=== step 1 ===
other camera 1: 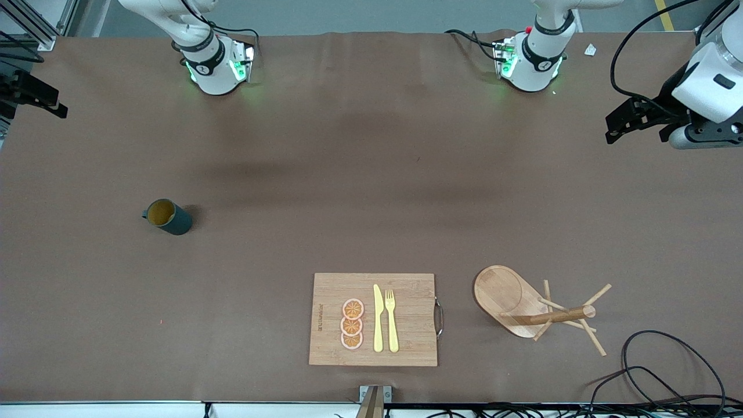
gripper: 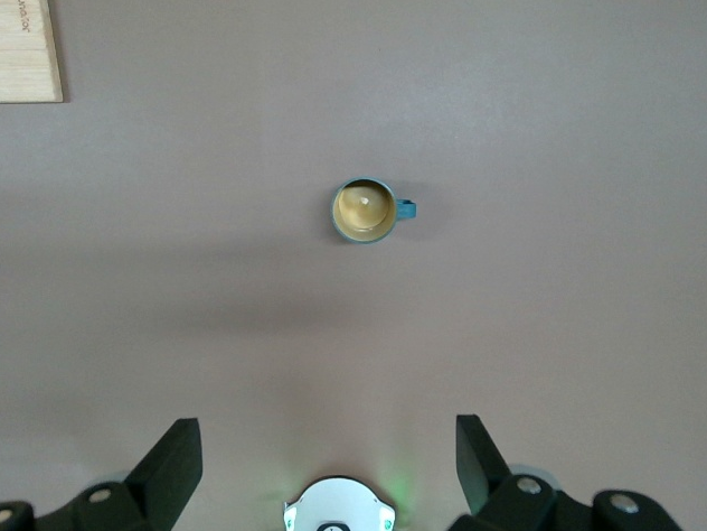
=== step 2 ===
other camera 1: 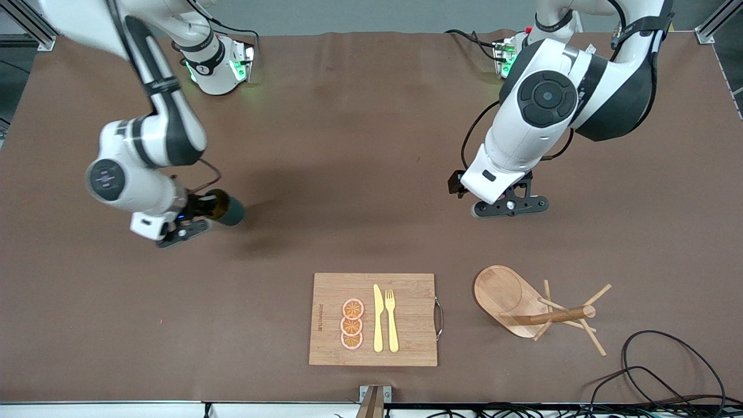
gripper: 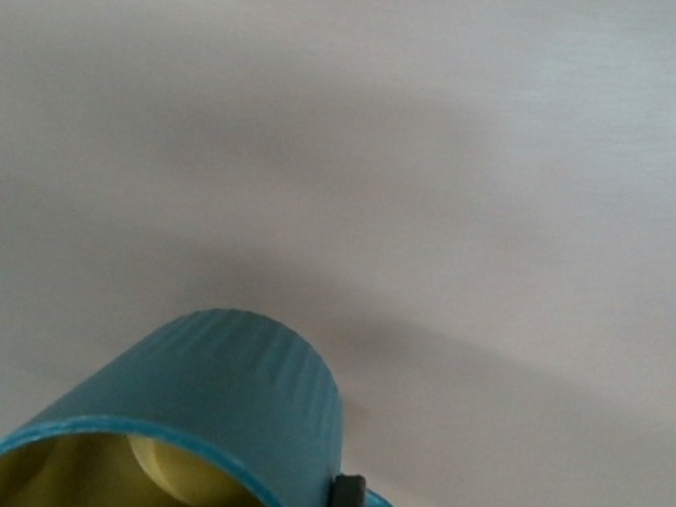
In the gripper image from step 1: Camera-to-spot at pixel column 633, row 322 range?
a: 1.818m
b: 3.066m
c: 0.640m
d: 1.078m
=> c: 0.640m
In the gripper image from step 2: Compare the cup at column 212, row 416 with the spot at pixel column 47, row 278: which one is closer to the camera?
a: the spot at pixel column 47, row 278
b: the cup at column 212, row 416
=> b: the cup at column 212, row 416
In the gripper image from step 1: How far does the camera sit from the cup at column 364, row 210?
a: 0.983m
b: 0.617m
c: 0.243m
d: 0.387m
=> b: 0.617m
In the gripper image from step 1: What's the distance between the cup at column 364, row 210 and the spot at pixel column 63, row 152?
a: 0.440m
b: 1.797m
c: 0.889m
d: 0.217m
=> a: 0.440m
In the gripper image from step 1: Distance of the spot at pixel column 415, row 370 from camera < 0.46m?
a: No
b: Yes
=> a: No
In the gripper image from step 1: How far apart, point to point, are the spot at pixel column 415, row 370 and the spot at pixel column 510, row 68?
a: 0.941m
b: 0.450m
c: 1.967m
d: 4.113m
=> b: 0.450m
